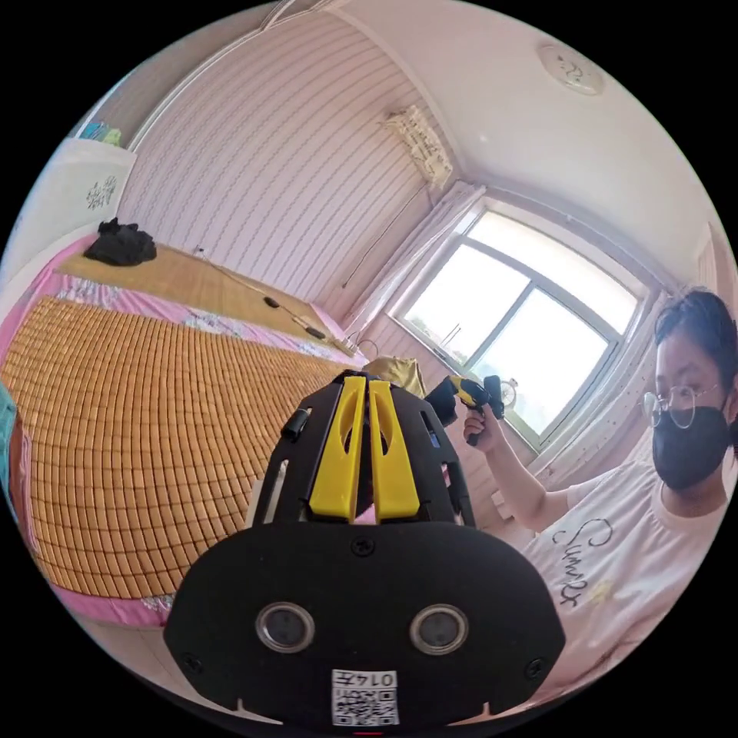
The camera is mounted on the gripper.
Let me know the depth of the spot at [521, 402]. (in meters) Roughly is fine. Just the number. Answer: 2.40
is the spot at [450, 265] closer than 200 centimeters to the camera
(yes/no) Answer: no
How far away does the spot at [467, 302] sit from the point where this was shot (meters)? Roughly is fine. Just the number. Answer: 2.93
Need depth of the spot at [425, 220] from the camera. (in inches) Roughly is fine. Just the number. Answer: 117
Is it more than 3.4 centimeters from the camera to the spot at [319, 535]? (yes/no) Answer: yes
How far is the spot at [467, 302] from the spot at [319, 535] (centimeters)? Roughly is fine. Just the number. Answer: 341
